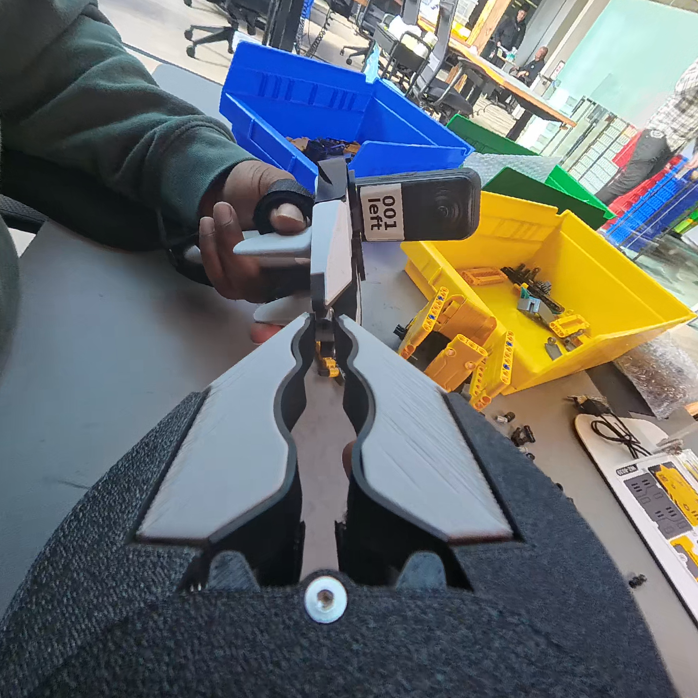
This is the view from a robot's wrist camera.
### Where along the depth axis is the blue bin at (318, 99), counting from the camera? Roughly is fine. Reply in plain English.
In camera coordinates, the blue bin at (318, 99) has a depth of 56 cm.

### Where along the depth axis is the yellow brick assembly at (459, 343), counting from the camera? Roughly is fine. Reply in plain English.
In camera coordinates, the yellow brick assembly at (459, 343) has a depth of 26 cm.

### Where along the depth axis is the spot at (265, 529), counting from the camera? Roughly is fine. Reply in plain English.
In camera coordinates, the spot at (265, 529) has a depth of 7 cm.

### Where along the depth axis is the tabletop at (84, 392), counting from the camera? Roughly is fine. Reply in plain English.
In camera coordinates, the tabletop at (84, 392) has a depth of 20 cm.

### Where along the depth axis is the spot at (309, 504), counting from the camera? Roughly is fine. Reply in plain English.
In camera coordinates, the spot at (309, 504) has a depth of 22 cm.

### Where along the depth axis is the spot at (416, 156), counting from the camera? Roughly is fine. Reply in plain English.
In camera coordinates, the spot at (416, 156) has a depth of 47 cm.

